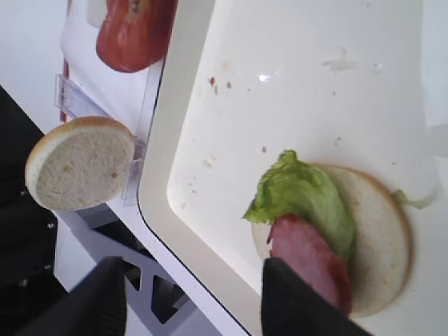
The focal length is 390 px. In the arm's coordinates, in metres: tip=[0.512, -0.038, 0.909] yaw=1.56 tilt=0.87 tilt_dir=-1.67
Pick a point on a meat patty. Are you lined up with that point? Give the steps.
Meat patty: at (299, 244)
Where the gripper would land if lowered vertically: (374, 201)
Gap right in the picture ≈ -0.023 m
Gap up in the picture ≈ -0.024 m
Picture right, in the arm's axes = (cos(yaw), sin(yaw)) = (cos(1.56), sin(1.56)) = (0.011, 1.000)
Picture up, in the arm's axes = (-sin(yaw), cos(yaw)) = (-1.000, 0.011)
Move = gap right * picture right + gap up * picture up = -0.023 * (0.011, 1.000) + (-0.024) * (-1.000, 0.011) = (0.024, -0.023) m
Target = tip + move = (0.512, -0.038) + (0.024, -0.023) = (0.536, -0.061) m
Distance to move = sqrt(0.024^2 + (-0.023)^2) = 0.033 m
Lined up (within 0.02 m)? 0.033 >= 0.02, so no
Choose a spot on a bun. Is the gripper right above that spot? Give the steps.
Bun: at (77, 168)
Where the gripper would land if lowered vertically: (374, 201)
Gap right in the picture ≈ -0.211 m
Gap up in the picture ≈ -0.020 m, after correcting for the viewing angle (in raw pixels, the point is above the landing spot)
Picture right, in the arm's axes = (cos(yaw), sin(yaw)) = (cos(1.56), sin(1.56)) = (0.011, 1.000)
Picture up, in the arm's axes = (-sin(yaw), cos(yaw)) = (-1.000, 0.011)
Move = gap right * picture right + gap up * picture up = -0.211 * (0.011, 1.000) + (-0.020) * (-1.000, 0.011) = (0.018, -0.211) m
Target = tip + move = (0.512, -0.038) + (0.018, -0.211) = (0.530, -0.249) m
Distance to move = sqrt(0.018^2 + (-0.211)^2) = 0.212 m
Lined up (within 0.02 m)? 0.212 >= 0.02, so no
